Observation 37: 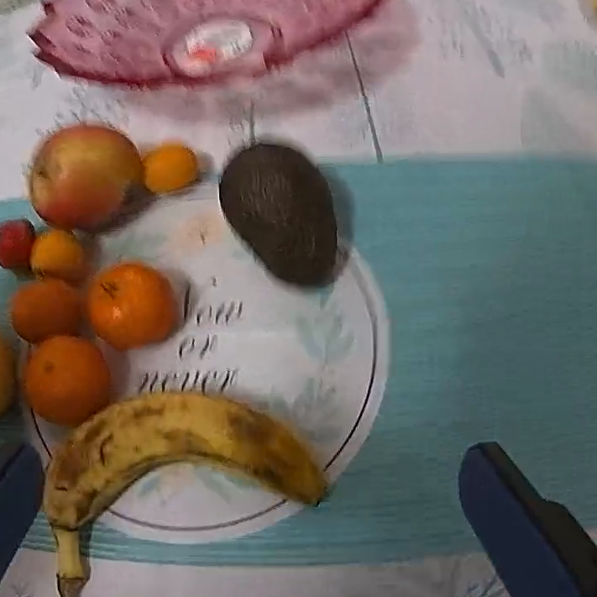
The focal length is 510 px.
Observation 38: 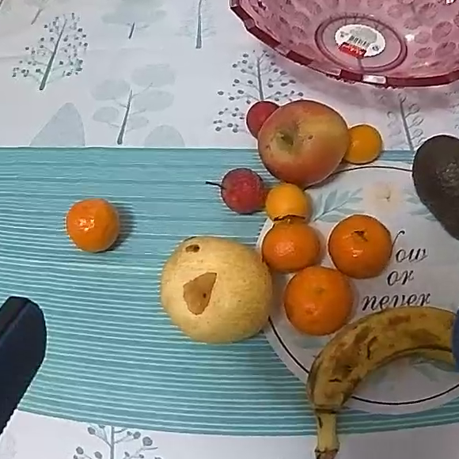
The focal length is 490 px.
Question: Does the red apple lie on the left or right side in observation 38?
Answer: right

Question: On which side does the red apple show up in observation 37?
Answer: left

